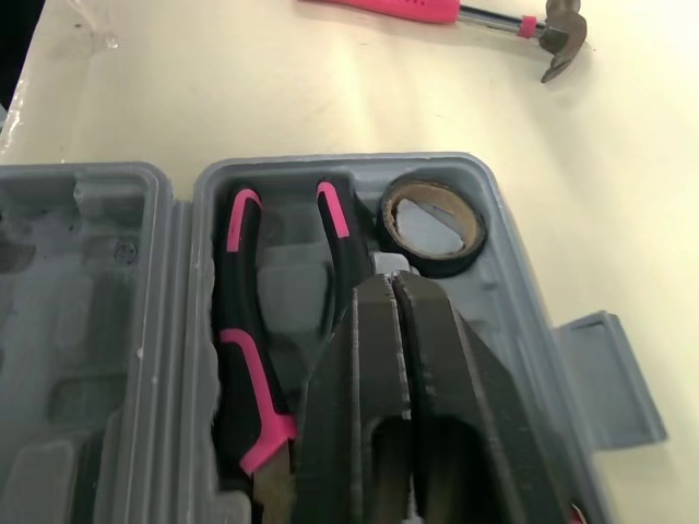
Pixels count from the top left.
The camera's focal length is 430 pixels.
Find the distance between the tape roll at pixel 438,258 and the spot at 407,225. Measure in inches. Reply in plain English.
0.7 inches

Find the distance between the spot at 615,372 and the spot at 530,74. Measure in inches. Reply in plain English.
6.9 inches

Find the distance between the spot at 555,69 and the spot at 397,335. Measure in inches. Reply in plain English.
9.2 inches

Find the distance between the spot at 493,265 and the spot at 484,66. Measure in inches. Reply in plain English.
5.4 inches

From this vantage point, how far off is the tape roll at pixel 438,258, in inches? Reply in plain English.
Estimated at 6.1 inches.

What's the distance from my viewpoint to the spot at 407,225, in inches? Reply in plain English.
Estimated at 6.4 inches.

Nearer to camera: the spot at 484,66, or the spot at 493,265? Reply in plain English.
The spot at 493,265, it seems.

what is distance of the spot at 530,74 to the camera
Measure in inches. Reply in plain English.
It's about 9.4 inches away.

